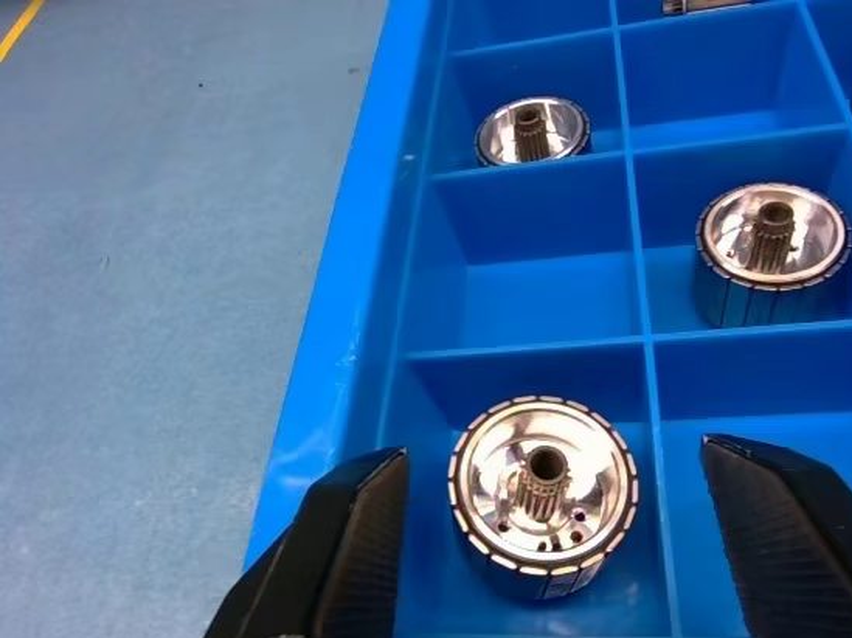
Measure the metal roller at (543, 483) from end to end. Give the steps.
Actual size ≈ 4.4 cm
Endpoints: (543, 396), (543, 598)
Size in the image = 598 - 396 = 202 px
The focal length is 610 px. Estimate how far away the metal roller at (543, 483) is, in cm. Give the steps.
Depth = focal length · actual size / size in the image = 610 · 4.4 / 202 = 13.3 cm
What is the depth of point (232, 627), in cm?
6.4
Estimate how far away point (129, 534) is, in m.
0.170
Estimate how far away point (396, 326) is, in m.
0.140
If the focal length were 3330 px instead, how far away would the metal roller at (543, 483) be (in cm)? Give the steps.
Depth = focal length · actual size / size in the image = 3330 · 4.4 / 202 = 72.5 cm
